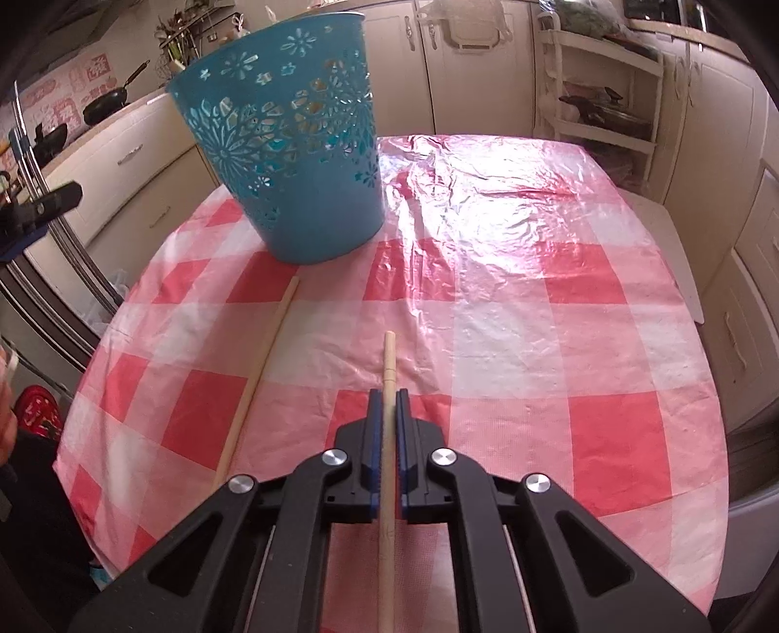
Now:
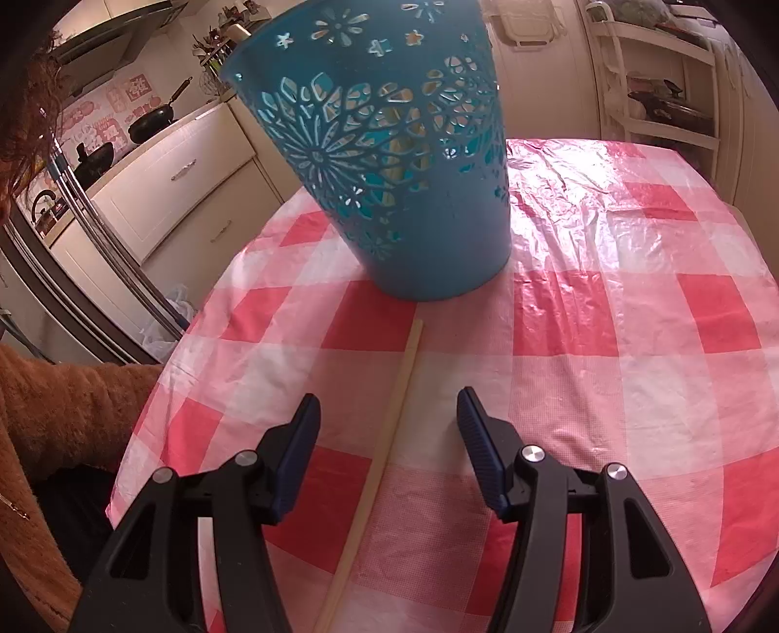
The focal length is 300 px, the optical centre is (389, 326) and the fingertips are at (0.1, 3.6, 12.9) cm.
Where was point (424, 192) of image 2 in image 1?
[294, 177]
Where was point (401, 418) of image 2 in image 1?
[272, 347]
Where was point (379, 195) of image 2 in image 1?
[263, 180]
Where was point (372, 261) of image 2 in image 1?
[265, 233]
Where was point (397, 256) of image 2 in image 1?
[280, 228]
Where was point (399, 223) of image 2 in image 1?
[278, 201]
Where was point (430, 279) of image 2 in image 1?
[307, 246]
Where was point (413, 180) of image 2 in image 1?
[287, 169]
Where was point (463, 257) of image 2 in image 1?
[331, 227]
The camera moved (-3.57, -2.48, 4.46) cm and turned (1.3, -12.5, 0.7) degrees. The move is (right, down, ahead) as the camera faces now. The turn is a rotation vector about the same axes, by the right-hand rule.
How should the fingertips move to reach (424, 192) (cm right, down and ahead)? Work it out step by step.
Match in image 1: (294, 177)
Lens distortion: too large to triangulate
Depth by eye ≈ 11.4 cm
Right of the camera ≈ 1.4 cm
Down from the camera ≈ -5.5 cm
From the fingertips = (right, down, depth) - fingertips = (1.4, -5.5, 11.4) - (0.1, 3.6, 12.9) = (1.3, -9.1, -1.5) cm
Would closing now pinch that exact spot? no
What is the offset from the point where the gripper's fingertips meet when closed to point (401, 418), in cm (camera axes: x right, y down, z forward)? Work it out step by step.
Match in image 1: (272, 347)
Lens distortion: small
Without the rotation = (272, 347) rotated by (-1.3, 12.5, -0.7) degrees = (343, 353)
Shift in y = 353 - 418 = -65 px
Pixels from centre = 353 - 326 = 27 px
Depth = (focal length · move down - pixels from centre · move ahead) / shift = (300 · (-2.48) - 27 · 4.46) / (-65) = (-744 - 120.42) / (-65) = -864.42 / (-65) = 13.3 cm
Right of the camera = (x - centre x) · depth / focal length = (401 - 389) · 13.3 / 300 = 0.5 cm
Down from the camera = (y - centre y) · depth / focal length = (418 - 326) · 13.3 / 300 = 4.1 cm
From the fingertips = (right, down, depth) - fingertips = (0.5, 4.1, 13.3) - (0.1, 3.6, 12.9) = (0.4, 0.5, 0.4) cm
Would closing now pinch that exact spot? yes
